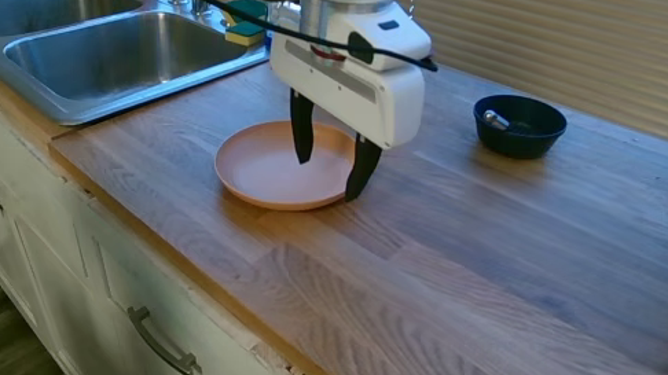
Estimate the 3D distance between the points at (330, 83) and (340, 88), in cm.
1.5
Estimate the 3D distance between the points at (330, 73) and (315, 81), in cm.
2.6
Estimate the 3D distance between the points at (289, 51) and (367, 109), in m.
0.126
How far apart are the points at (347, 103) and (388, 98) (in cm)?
6.5
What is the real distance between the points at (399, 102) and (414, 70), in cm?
3.4
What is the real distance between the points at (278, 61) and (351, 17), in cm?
14.9
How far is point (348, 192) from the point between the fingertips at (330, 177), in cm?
4.5
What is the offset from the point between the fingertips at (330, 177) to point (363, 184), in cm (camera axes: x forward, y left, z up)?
-4.5, -3.2, -0.5
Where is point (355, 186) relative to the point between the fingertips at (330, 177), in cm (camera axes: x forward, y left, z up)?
-5.4, -2.2, -0.6
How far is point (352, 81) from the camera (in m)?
0.517
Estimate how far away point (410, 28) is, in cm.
48.2
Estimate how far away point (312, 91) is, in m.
0.569
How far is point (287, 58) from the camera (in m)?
0.589
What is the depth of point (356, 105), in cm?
51.8
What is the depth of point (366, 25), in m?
0.470
